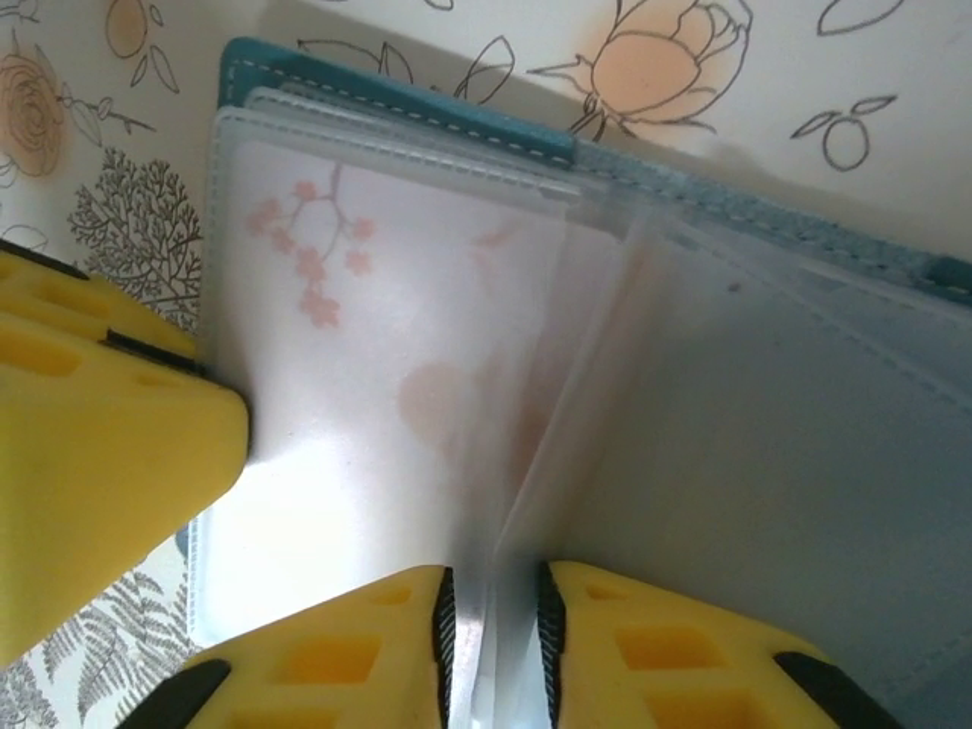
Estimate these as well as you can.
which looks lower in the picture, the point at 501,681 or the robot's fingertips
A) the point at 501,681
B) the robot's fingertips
A
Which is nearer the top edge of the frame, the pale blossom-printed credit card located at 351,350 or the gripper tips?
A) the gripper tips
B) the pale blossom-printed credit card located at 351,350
B
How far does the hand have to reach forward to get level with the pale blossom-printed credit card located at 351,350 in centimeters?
1.6cm
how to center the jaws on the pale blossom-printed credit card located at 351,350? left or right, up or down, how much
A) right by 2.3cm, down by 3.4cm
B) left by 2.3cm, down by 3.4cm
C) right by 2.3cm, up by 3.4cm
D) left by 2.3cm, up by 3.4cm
D
